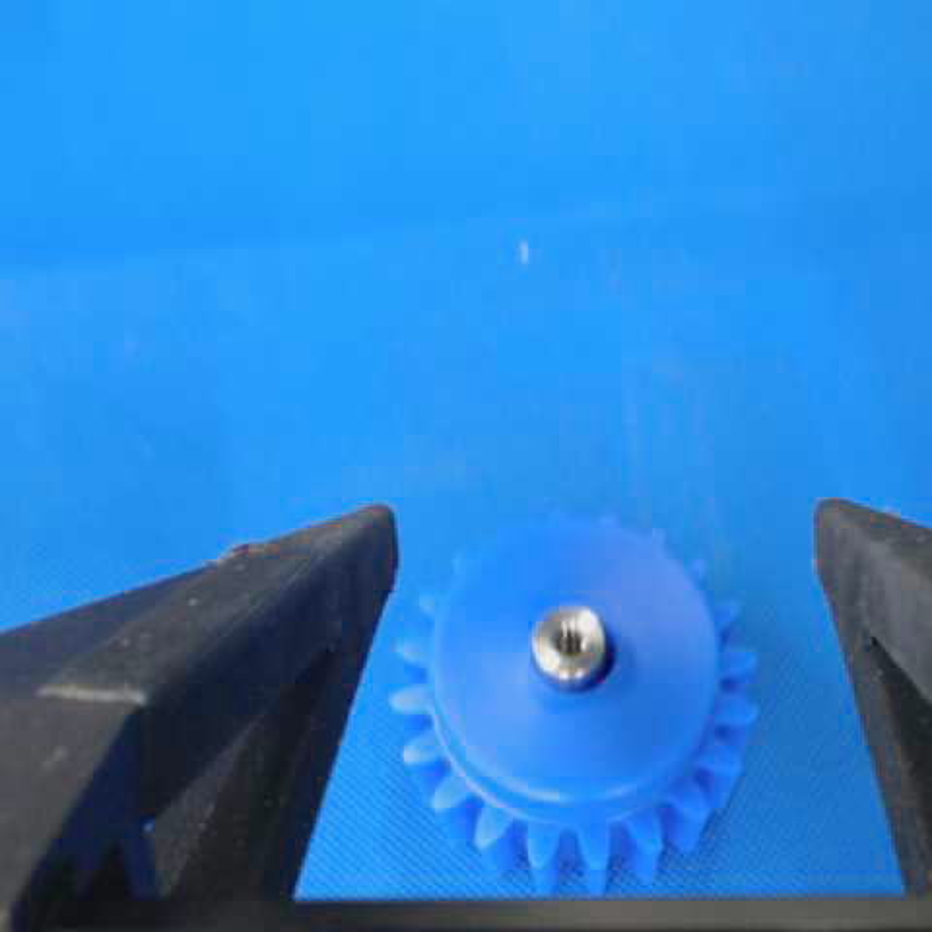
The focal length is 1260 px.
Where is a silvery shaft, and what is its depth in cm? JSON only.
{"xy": [567, 647], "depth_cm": 20.4}
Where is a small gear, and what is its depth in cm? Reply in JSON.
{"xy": [575, 731], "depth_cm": 20.2}
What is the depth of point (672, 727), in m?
0.203
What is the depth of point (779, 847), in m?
0.238
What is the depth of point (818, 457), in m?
0.274
